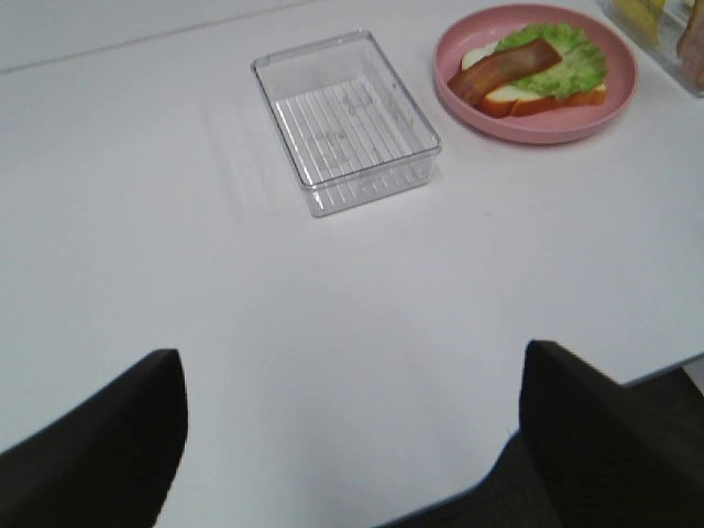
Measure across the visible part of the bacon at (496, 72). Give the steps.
True size ≈ 11.5 cm
Edge pixels: (456, 94), (550, 45)
Apparent size = √((550 − 456)² + (94 − 45)²) = 106 px
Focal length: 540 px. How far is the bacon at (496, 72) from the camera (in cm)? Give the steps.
Distance from the camera = focal length × true size / apparent size = 540 × 11.5 / 106 = 58.6 cm
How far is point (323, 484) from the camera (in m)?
0.37
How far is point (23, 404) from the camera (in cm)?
40.6
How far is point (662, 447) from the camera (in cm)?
7.6
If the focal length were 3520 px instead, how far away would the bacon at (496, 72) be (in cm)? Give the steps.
Distance from the camera = focal length × true size / apparent size = 3520 × 11.5 / 106 = 381.9 cm
